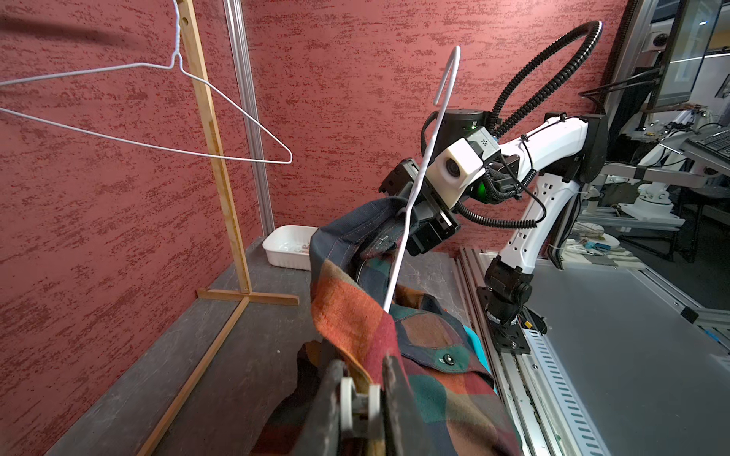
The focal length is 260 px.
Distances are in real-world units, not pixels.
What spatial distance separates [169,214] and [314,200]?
0.454m

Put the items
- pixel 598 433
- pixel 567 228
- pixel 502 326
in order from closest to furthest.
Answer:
pixel 598 433, pixel 502 326, pixel 567 228

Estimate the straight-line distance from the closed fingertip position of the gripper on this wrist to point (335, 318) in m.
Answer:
0.028

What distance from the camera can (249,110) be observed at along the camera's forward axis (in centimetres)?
82.9

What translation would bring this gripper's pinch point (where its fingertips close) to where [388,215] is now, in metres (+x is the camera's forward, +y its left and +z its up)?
(0.152, -0.025, 0.060)

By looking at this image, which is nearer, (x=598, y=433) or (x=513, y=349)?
(x=598, y=433)

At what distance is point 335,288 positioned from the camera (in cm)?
12.6

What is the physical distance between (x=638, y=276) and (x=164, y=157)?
133.7 cm

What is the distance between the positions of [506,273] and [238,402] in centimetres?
57.8

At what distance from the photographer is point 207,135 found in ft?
1.610

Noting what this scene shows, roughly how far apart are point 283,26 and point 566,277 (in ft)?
3.579

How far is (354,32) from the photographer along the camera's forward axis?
0.712 metres

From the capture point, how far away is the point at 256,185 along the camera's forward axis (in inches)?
36.48

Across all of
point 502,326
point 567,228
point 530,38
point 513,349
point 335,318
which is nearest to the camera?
point 335,318

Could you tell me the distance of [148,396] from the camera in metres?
0.462

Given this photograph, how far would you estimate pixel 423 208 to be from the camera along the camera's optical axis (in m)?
0.278

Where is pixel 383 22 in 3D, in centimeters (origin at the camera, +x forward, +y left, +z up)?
(69.3, -5.9, 51.6)

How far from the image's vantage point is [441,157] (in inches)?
9.76

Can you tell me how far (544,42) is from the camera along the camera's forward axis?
2.148 feet

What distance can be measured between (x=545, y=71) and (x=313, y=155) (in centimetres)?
70.1

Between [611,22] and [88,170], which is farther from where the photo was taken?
[611,22]

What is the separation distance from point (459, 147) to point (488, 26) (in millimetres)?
646

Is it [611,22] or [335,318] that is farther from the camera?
[611,22]

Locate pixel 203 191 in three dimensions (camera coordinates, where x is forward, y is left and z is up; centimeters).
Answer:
(67.8, 41.9, 8.5)

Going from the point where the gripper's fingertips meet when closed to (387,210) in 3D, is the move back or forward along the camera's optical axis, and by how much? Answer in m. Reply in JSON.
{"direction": "forward", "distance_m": 0.149}

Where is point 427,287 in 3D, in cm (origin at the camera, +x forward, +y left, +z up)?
(74.1, -19.0, -16.6)

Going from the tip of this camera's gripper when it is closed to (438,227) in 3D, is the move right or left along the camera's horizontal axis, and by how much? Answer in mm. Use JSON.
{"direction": "right", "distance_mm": 90}
